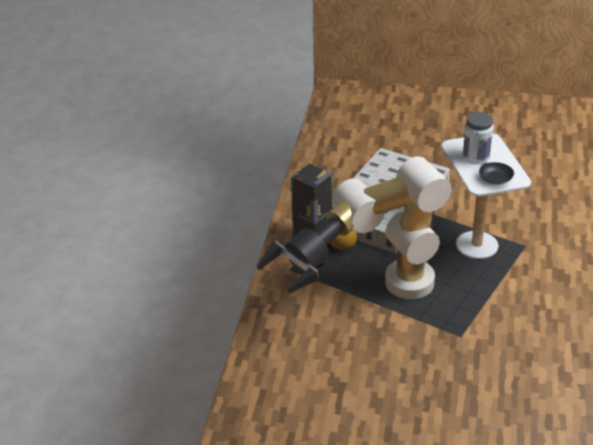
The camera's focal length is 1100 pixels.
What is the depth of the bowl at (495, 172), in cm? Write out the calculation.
Physical size ≈ 7.8 cm
Edges: (479, 172), (514, 172)
Size in the image = 514 − 479 = 35 px
Depth = focal length × physical size ÷ size in the image = 1100 × 7.8 ÷ 35 = 245.1 cm
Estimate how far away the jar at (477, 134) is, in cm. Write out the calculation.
Physical size ≈ 11.8 cm
Edges: (475, 164), (480, 112)
Size in the image = √((480 − 475)² + (164 − 112)²) = 52 px
Depth = focal length × physical size ÷ size in the image = 1100 × 11.8 ÷ 52 = 249.6 cm
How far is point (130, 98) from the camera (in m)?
4.402
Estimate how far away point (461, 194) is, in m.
2.842
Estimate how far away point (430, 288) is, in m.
2.535
